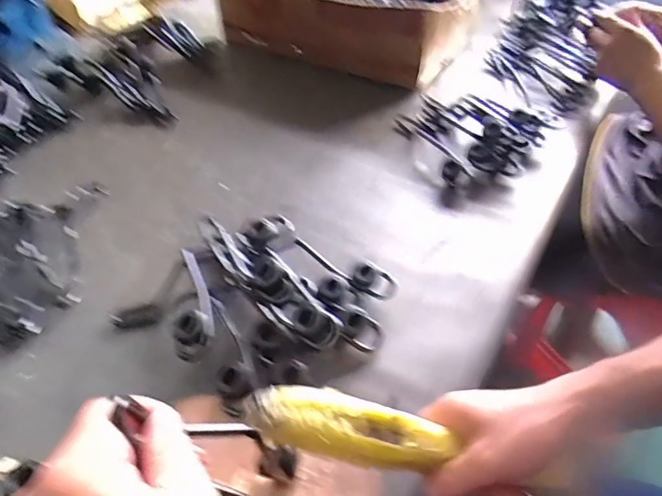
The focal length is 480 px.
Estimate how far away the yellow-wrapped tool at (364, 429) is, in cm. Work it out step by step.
Edges: (244, 403), (457, 453)
Real size across the view ≈ 15.5 cm
Size in pixels = √((457 - 244)² + (453 - 403)²) = 219 px
Depth = focal length · real size / size in pixels = 480 · 15.5 / 219 = 34.0 cm
